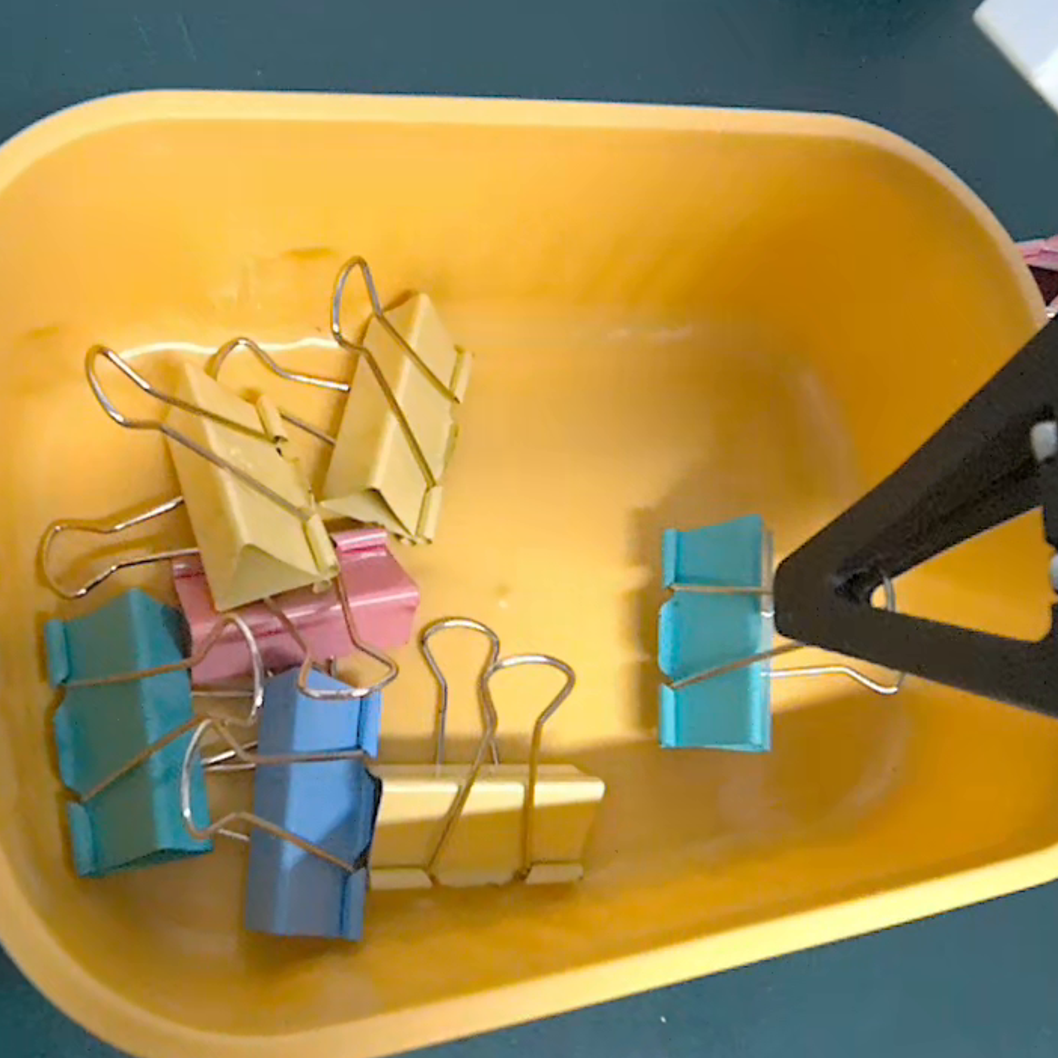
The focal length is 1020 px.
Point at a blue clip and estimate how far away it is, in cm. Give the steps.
Pixel: (124, 724)
Edges: (108, 602), (143, 865)
Apparent size = √((143 − 108)² + (865 − 602)²) = 265 px
True size ≈ 5.0 cm
Distance = focal length × true size / apparent size = 1020 × 5.0 / 265 = 19.2 cm
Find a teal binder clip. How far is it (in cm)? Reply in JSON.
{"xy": [716, 559], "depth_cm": 25.3}
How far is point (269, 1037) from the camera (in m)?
0.154
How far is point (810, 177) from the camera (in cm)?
23.9
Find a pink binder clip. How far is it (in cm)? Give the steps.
Pixel: (294, 623)
Edges: (187, 622), (415, 582)
Apparent size = √((415 − 187)² + (622 − 582)²) = 231 px
True size ≈ 5.0 cm
Distance = focal length × true size / apparent size = 1020 × 5.0 / 231 = 22.1 cm
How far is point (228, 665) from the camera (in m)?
0.213
